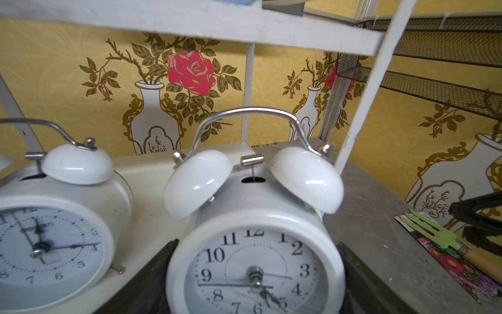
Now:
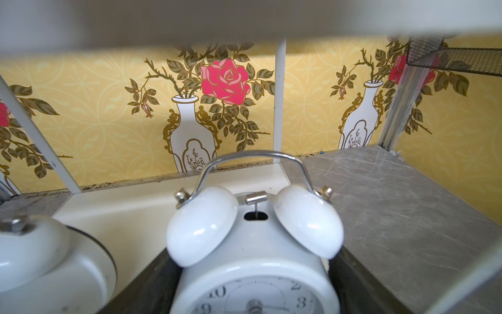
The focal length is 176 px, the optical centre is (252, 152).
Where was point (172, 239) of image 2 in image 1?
moved
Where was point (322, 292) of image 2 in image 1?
moved
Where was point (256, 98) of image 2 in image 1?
[221, 91]
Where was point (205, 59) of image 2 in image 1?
[172, 48]
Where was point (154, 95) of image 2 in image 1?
[114, 78]
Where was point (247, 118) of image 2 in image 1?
[212, 109]
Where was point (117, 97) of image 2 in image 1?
[69, 76]
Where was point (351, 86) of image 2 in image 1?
[298, 88]
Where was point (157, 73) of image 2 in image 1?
[120, 56]
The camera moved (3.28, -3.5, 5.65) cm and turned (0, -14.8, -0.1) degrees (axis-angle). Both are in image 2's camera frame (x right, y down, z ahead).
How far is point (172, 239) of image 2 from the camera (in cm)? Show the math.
In image 1: it moved, so can't triangulate
Estimated depth ~ 6.6 cm
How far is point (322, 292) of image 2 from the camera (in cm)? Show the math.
In image 1: it moved, so can't triangulate
Estimated depth ~ 6.3 cm
